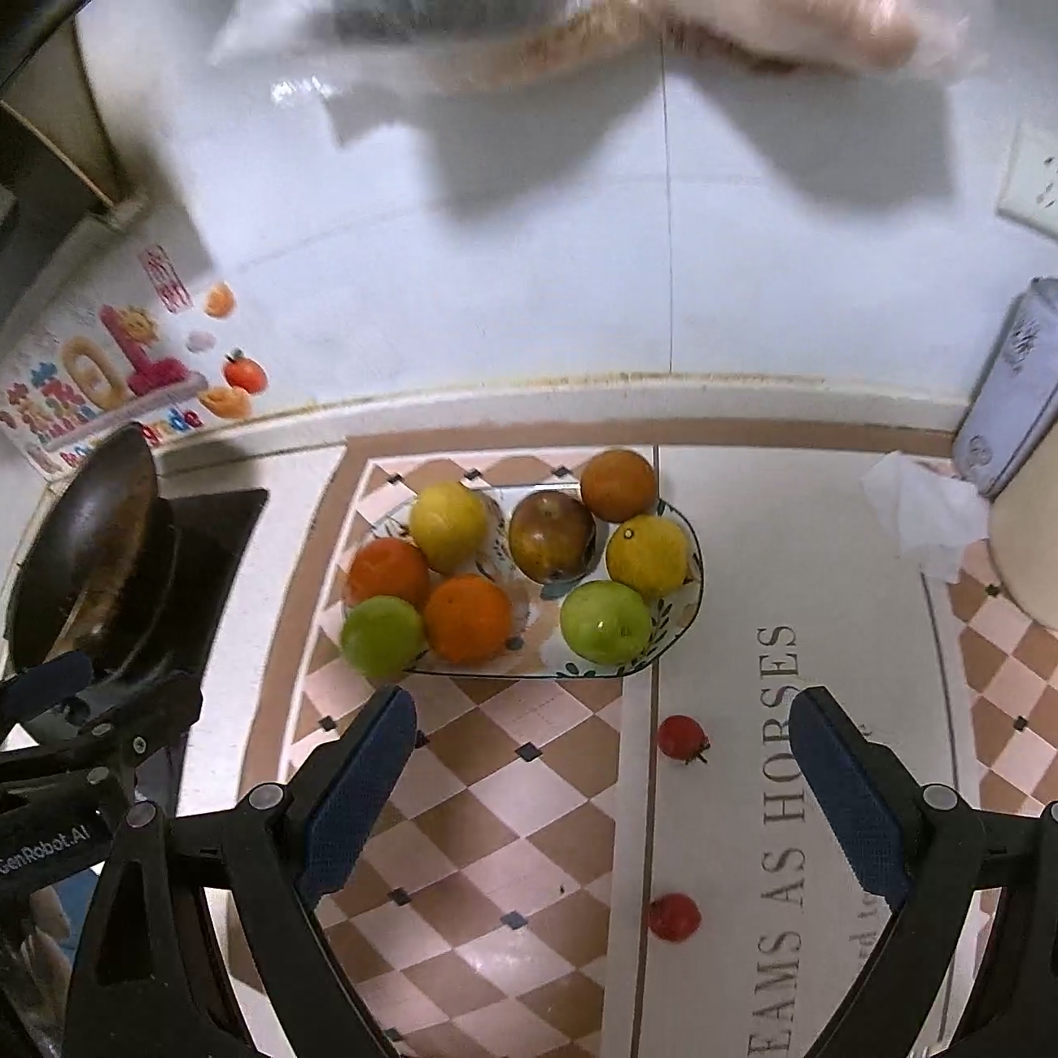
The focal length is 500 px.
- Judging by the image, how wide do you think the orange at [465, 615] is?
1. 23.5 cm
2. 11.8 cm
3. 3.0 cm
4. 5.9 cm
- 4.
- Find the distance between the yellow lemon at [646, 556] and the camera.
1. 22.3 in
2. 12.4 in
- 2.
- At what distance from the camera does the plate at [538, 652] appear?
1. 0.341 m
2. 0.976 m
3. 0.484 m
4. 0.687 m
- 1.
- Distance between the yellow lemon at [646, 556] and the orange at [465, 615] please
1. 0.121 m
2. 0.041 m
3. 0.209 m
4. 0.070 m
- 1.
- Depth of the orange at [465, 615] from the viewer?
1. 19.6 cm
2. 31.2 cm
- 2.
